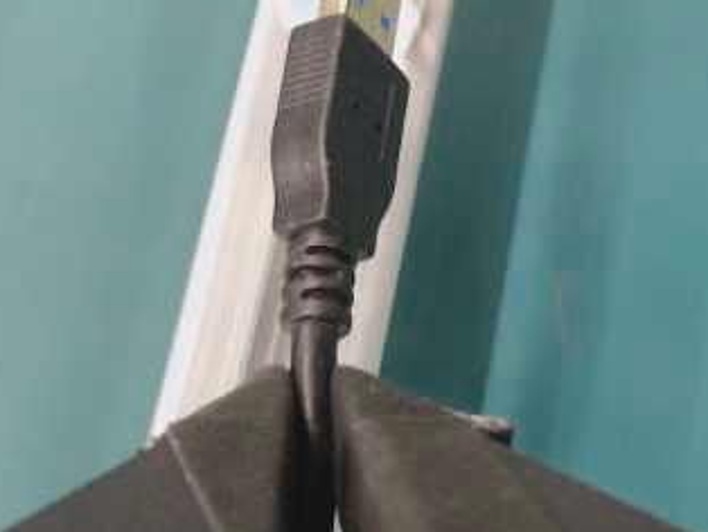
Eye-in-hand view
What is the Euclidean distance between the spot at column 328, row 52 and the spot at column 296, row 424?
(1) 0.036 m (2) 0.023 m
(1) 0.036 m
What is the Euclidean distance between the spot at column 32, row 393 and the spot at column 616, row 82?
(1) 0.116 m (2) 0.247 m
(1) 0.116 m
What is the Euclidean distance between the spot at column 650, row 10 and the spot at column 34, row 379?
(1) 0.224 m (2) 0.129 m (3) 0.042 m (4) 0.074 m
(2) 0.129 m
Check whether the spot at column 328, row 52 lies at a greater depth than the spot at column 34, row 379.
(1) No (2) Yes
(1) No
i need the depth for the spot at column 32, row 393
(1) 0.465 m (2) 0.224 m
(2) 0.224 m
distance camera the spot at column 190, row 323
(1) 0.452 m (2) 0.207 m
(2) 0.207 m
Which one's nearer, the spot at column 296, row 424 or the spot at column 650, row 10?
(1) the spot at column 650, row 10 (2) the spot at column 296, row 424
(2) the spot at column 296, row 424
